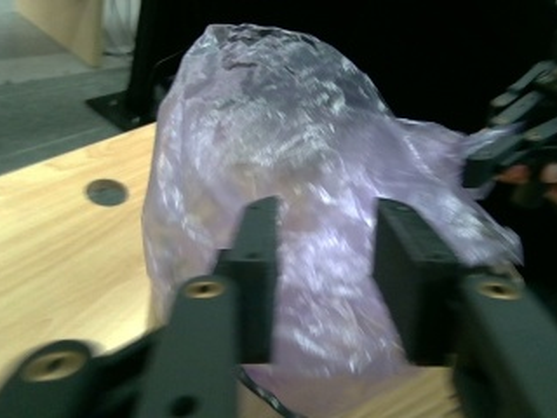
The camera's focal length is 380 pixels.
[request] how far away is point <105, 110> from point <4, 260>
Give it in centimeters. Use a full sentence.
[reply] Measured in 3D, the distance from point <4, 260> to point <105, 110> is 142.5 centimeters.
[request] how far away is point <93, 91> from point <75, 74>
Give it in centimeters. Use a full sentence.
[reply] Measured in 3D, the distance from point <75, 74> to point <93, 91> is 14.6 centimeters.
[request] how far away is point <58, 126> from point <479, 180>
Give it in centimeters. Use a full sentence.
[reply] Measured in 3D, the distance from point <479, 180> to point <58, 126> is 163.7 centimeters.
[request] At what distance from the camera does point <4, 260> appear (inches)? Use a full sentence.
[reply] The distance between the lens and point <4, 260> is 14.9 inches.
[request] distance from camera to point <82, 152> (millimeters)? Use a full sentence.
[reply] The range from the camera to point <82, 152> is 519 millimeters.
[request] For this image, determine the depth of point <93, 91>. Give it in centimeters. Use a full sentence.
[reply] Measured from the camera, point <93, 91> is 173.9 centimeters away.
